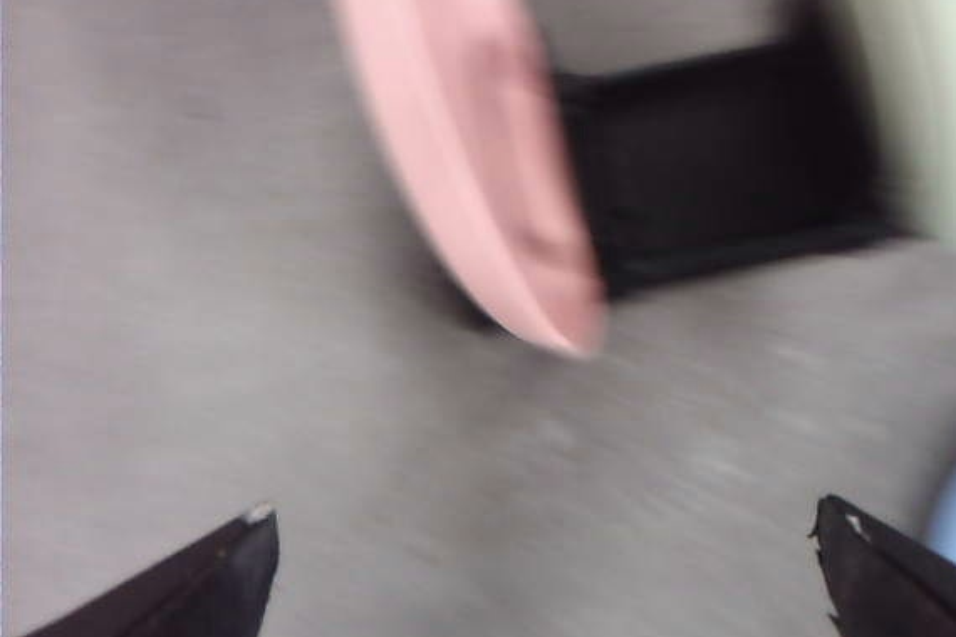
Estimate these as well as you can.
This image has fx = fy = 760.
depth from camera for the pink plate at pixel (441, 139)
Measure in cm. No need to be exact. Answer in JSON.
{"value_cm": 20}
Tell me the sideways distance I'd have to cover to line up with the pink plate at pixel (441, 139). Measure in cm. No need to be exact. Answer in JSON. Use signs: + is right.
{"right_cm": -3}
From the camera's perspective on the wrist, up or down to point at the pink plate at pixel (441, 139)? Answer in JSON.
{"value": "up"}
